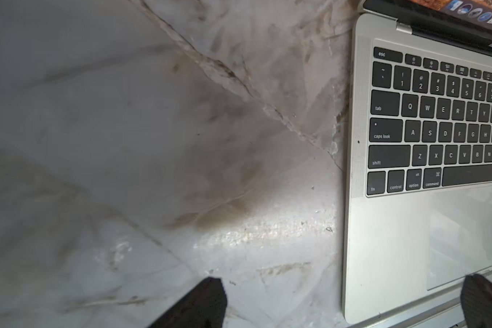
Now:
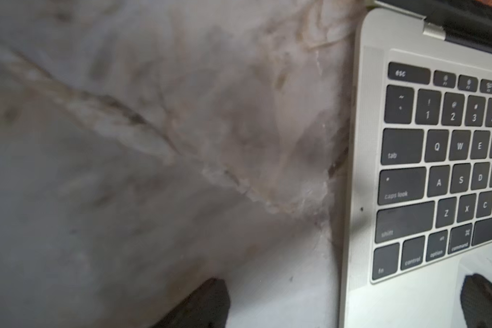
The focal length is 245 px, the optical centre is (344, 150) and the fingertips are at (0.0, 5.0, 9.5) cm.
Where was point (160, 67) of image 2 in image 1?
[244, 46]
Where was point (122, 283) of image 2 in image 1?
[218, 170]
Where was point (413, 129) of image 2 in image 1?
[392, 92]
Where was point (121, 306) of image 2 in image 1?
[217, 184]
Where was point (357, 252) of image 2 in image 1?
[356, 172]
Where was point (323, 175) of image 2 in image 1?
[333, 120]
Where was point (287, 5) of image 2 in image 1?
[311, 12]
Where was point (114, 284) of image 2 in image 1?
[214, 170]
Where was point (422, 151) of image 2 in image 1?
[399, 108]
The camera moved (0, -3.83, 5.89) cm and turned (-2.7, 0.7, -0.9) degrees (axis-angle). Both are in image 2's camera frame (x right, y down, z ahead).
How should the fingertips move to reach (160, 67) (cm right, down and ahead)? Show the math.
Match in image 1: (244, 46)
Lens distortion: small
With the camera's turn undone = (244, 46) rotated by (2.7, -0.7, 0.9) degrees = (240, 30)
Shift in x = 240 - 160 = 80 px
Pixels from centre = 240 - 344 = -104 px
Depth = (focal length × move right - pixels from centre × move ahead) / shift = (245 × 0 - (-104) × 5.89) / 80 = (0 - (-612.56)) / 80 = 612.56 / 80 = 7.7 cm
Right of the camera ≈ -5.7 cm
Down from the camera ≈ -2.4 cm
Offset = (right, down, depth) - fingertips = (-5.7, -2.4, 7.7) - (0.0, 5.0, 9.5) = (-5.7, -7.4, -1.8) cm
Between the fingers? no
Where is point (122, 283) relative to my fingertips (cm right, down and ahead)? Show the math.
Match in image 1: (218, 170)
Lens distortion: small
With the camera's turn undone = (218, 170) rotated by (2.7, -0.7, 0.9) degrees = (214, 156)
Shift in y = 156 - 283 = -127 px
Pixels from centre = 156 - 150 = 6 px
Depth = (focal length × move down - pixels from centre × move ahead) / shift = (245 × (-3.83) - 6 × 5.89) / (-127) = (-938.35 - 35.34) / (-127) = -973.69 / (-127) = 7.7 cm
Right of the camera ≈ -6.9 cm
Down from the camera ≈ 3.9 cm
Offset = (right, down, depth) - fingertips = (-6.9, 3.9, 7.7) - (0.0, 5.0, 9.5) = (-6.9, -1.1, -1.8) cm
Between the fingers? no
